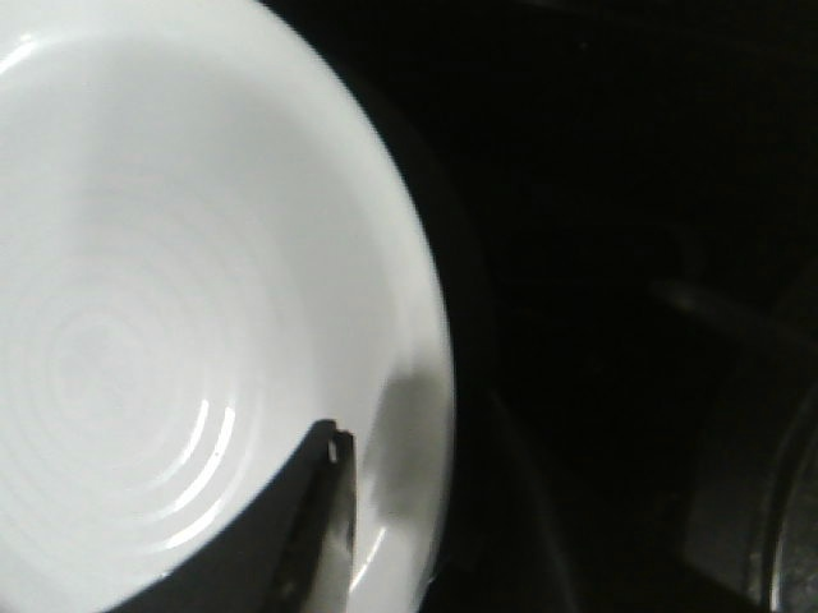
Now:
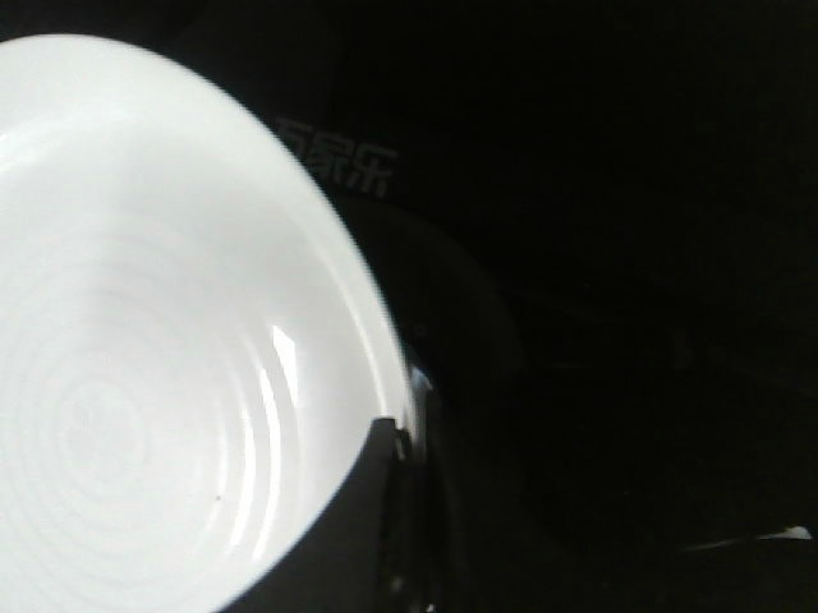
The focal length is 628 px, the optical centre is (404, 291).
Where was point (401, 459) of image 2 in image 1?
on the gripper
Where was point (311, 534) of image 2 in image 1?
on the gripper
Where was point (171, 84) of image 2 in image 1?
out of view
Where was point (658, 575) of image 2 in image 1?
out of view
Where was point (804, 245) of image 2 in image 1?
out of view
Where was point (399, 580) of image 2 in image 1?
on the gripper
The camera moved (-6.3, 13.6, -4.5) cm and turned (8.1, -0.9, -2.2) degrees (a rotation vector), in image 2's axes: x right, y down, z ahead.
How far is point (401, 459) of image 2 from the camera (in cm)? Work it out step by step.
Match in image 1: it moves with the camera, so can't triangulate
Depth by eye ~ 8.8 cm
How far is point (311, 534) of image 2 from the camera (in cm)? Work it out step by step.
Match in image 1: it moves with the camera, so can't triangulate
Depth by eye ~ 7.0 cm
